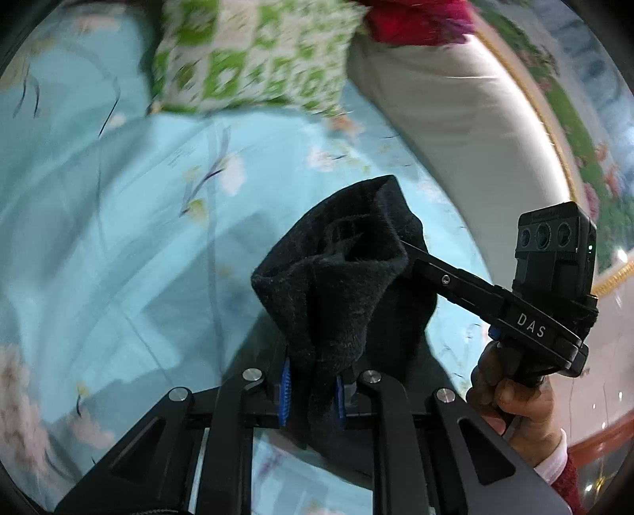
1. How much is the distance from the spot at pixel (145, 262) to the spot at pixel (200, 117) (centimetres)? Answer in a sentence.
The spot at pixel (145, 262) and the spot at pixel (200, 117) are 12.9 cm apart.
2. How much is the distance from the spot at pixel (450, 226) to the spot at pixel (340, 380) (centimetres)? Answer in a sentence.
The spot at pixel (450, 226) and the spot at pixel (340, 380) are 48.1 cm apart.
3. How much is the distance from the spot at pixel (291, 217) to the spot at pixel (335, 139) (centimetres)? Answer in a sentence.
The spot at pixel (291, 217) and the spot at pixel (335, 139) are 18.8 cm apart.
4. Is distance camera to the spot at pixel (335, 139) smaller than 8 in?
No
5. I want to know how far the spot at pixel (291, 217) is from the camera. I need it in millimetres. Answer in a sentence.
Measured from the camera, the spot at pixel (291, 217) is 193 mm away.
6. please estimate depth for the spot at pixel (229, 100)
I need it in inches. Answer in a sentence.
The depth of the spot at pixel (229, 100) is 6.8 in.
